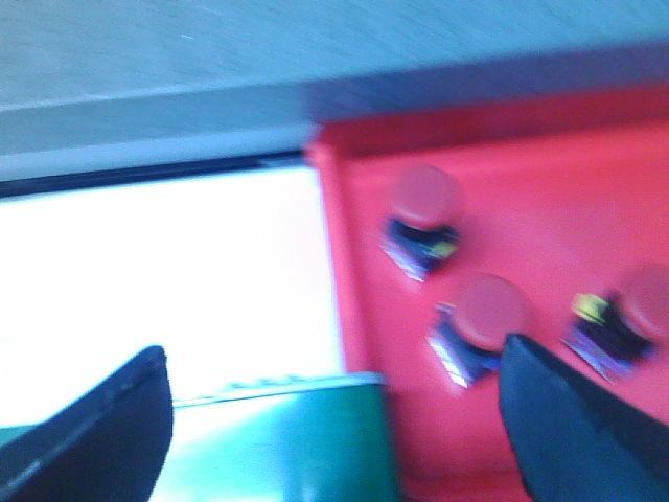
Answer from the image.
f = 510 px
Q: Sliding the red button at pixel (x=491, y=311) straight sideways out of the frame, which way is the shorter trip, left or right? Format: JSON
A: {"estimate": "right"}
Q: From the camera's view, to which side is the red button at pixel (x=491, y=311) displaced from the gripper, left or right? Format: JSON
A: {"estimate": "right"}
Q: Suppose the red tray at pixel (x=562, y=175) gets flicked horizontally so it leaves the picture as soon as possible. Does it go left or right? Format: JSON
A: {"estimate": "right"}
